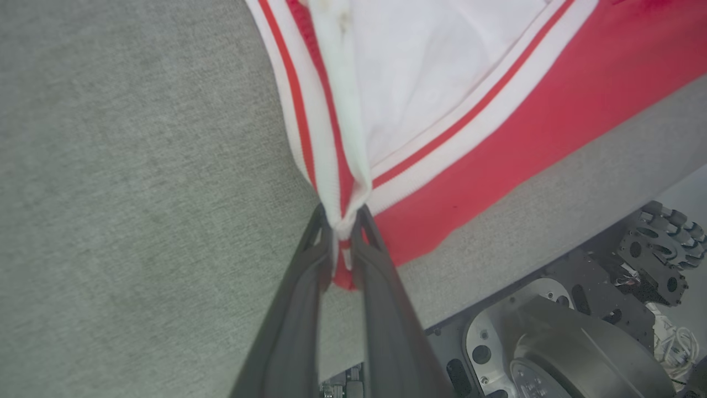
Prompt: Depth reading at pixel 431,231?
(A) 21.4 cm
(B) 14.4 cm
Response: B

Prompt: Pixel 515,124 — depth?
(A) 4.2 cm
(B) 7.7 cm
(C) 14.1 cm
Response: C

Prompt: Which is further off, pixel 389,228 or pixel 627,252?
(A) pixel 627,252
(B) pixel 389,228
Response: A

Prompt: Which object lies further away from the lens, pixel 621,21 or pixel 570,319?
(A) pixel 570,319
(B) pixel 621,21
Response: A

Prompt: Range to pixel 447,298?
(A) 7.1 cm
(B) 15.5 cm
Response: B

